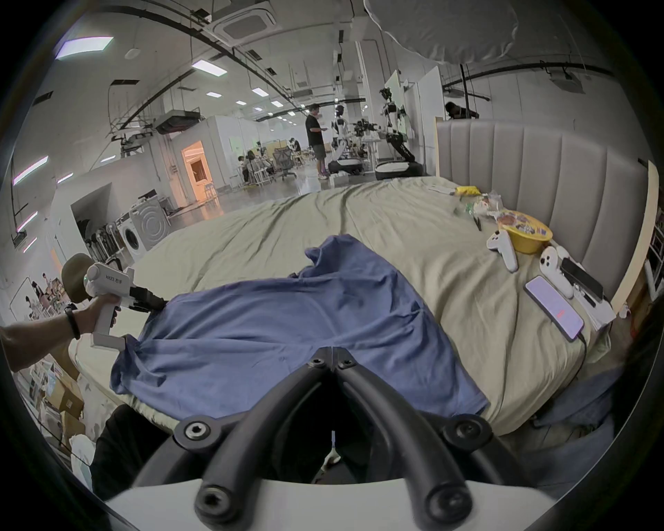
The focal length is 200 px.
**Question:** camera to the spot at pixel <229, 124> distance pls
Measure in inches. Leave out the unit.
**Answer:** 215.3

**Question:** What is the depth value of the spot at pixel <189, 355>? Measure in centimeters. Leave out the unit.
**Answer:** 26.4

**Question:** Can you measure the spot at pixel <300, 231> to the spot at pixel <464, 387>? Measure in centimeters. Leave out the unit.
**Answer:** 59.2

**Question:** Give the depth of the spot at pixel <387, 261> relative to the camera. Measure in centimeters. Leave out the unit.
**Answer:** 38.9

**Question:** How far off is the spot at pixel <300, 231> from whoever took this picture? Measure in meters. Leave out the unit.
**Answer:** 0.631

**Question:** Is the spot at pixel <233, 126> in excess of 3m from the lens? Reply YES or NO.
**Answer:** YES

